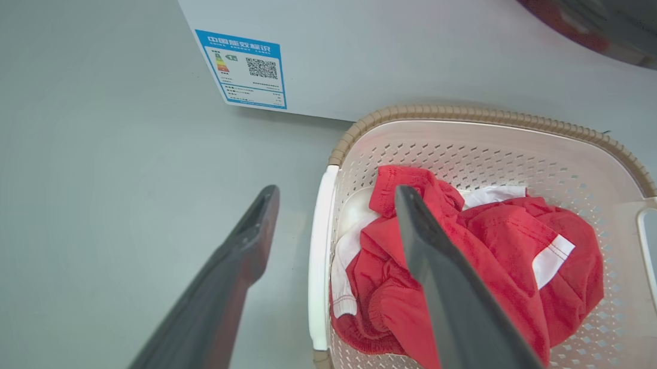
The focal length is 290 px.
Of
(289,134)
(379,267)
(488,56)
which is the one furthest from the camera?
(289,134)

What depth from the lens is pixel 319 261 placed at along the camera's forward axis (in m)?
0.182

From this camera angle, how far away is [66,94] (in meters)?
0.364

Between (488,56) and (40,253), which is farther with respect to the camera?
(40,253)

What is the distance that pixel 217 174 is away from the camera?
358 millimetres

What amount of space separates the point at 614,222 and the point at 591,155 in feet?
0.241

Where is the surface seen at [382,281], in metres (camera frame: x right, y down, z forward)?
(0.052, 0.093, 0.277)

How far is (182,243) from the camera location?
329 mm

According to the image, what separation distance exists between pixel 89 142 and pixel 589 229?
1.840 ft

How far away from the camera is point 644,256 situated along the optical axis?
232mm

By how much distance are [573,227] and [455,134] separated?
0.543 feet

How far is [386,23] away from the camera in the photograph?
20.7 centimetres

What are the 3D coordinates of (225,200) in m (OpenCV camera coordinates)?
(-0.122, 0.019, 0.350)

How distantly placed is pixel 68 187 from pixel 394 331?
1.261ft

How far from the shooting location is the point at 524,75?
22.5cm

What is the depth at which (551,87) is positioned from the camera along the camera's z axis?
0.231 metres

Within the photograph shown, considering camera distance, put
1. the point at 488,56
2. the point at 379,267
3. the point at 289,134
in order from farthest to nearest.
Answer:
the point at 289,134
the point at 379,267
the point at 488,56

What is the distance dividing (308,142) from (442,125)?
19.0 cm

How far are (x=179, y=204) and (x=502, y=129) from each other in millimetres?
341

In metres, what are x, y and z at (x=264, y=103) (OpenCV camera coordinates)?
(-0.076, -0.097, 0.349)

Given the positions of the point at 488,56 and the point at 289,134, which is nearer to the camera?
the point at 488,56

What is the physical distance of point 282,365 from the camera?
0.971ft

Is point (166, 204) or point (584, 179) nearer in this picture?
point (584, 179)
